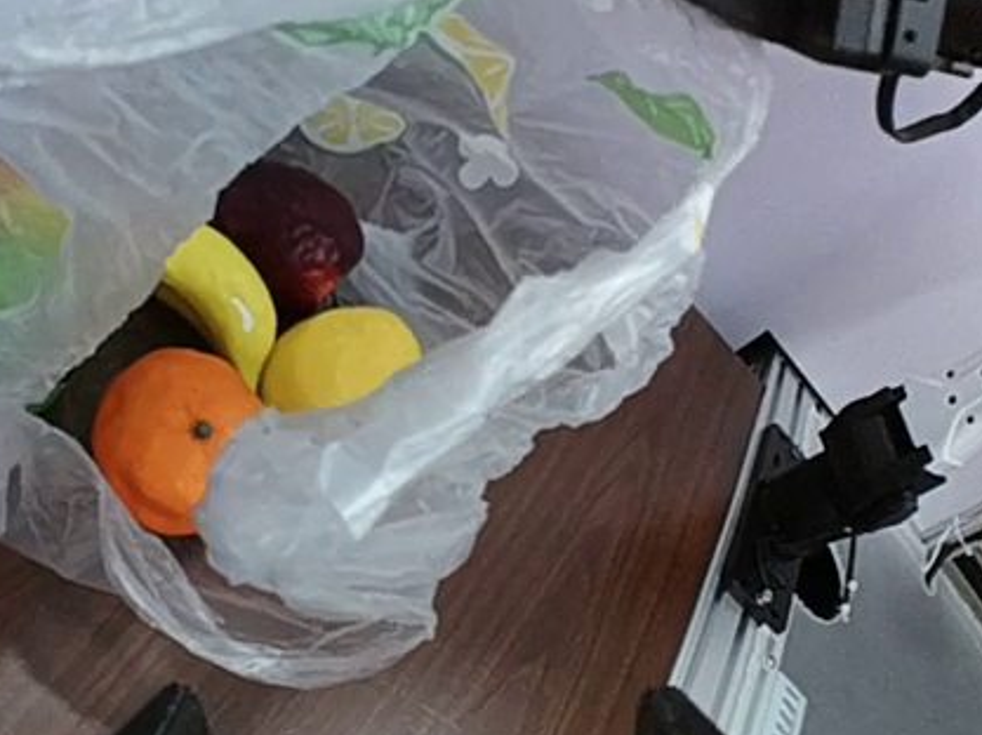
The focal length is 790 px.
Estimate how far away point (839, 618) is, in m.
0.556
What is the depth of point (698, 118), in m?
0.210
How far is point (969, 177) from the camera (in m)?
0.558
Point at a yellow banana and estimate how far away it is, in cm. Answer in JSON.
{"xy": [213, 283], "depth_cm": 35.2}
